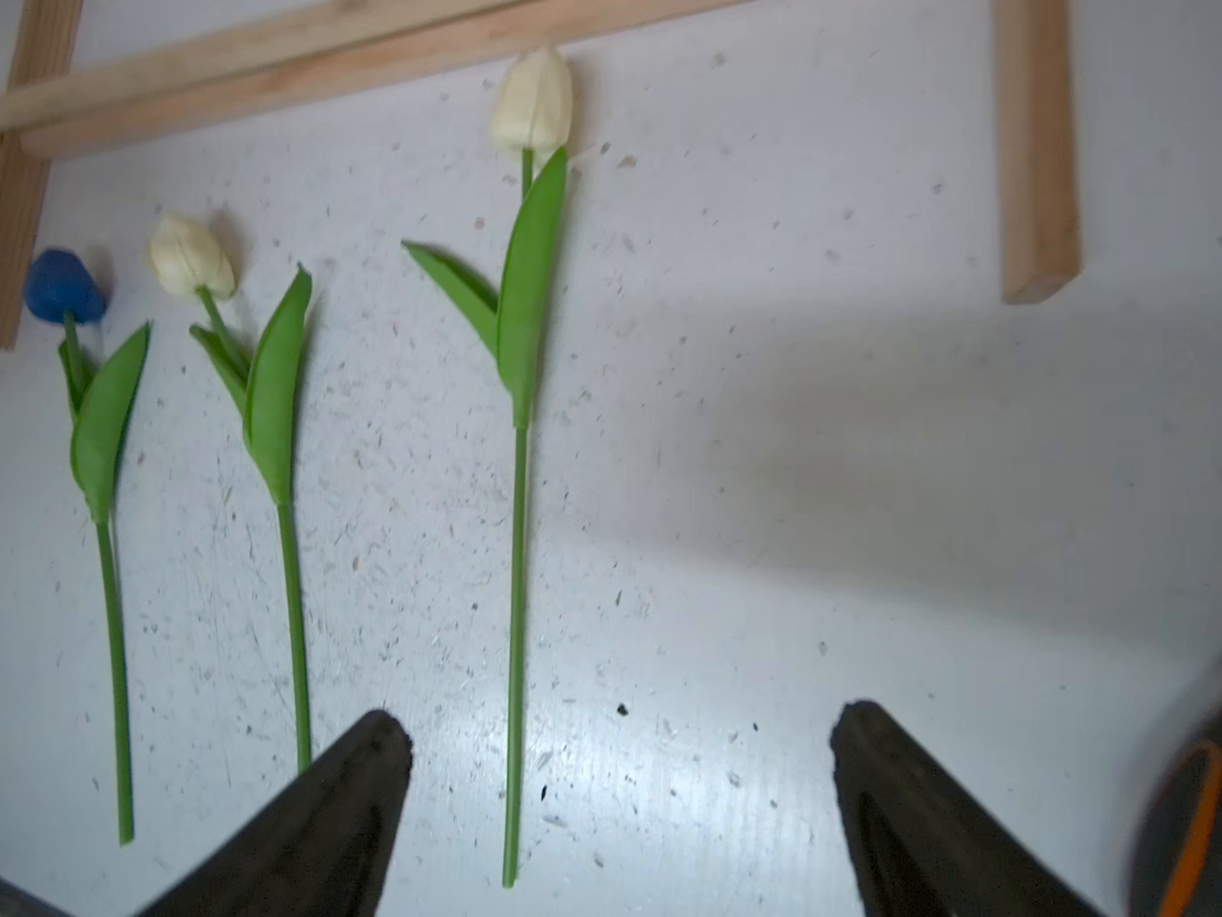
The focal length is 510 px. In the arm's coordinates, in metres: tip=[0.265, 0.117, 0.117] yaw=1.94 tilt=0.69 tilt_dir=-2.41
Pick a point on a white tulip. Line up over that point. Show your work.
White tulip: at (535, 93)
Going straight down, the gripper lands at: (694, 639)
Gap right in the image ≈ -0.059 m
Gap up in the image ≈ 0.215 m
Image right, in the arm's axes = (cos(yaw), sin(yaw)) = (cos(1.94), sin(1.94)) = (-0.361, 0.933)
Image up, in the arm's axes = (-sin(yaw), cos(yaw)) = (-0.933, -0.361)
Move = gap right × image right + gap up × image up = -0.059 × (-0.361, 0.933) + 0.215 × (-0.933, -0.361) = (-0.179, -0.133) m
New position = tip + move = (0.265, 0.117) + (-0.179, -0.133) = (0.086, -0.016) m
Distance to move = √((-0.179)² + (-0.133)²) = 0.223 m
Lined up already (within 0.02 m)? 0.223 ≥ 0.02, so no
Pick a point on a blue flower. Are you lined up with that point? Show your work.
Blue flower: at (62, 291)
Going straight down, the gripper lands at: (694, 639)
Gap right in the image ≈ -0.375 m
Gap up in the image ≈ 0.174 m
Image right, in the arm's axes = (cos(yaw), sin(yaw)) = (cos(1.94), sin(1.94)) = (-0.361, 0.933)
Image up, in the arm's axes = (-sin(yaw), cos(yaw)) = (-0.933, -0.361)
Move = gap right × image right + gap up × image up = -0.375 × (-0.361, 0.933) + 0.174 × (-0.933, -0.361) = (-0.027, -0.413) m
New position = tip + move = (0.265, 0.117) + (-0.027, -0.413) = (0.238, -0.296) m
Distance to move = √((-0.027)² + (-0.413)²) = 0.414 m
Lined up (within 0.02 m)? 0.414 ≥ 0.02, so no
